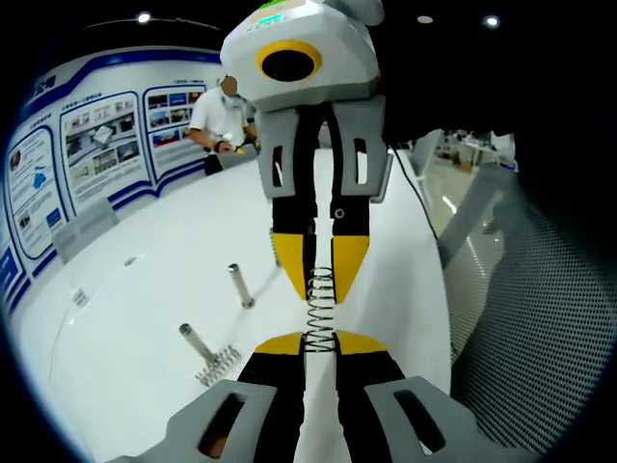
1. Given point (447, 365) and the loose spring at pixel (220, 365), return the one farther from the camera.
loose spring at pixel (220, 365)
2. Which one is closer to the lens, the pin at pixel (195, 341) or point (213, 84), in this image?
pin at pixel (195, 341)
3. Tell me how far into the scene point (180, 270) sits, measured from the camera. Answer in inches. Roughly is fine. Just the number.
12
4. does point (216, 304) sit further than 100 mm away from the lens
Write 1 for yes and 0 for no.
1
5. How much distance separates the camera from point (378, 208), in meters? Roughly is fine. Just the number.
0.44
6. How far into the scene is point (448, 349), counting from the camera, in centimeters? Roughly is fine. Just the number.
15
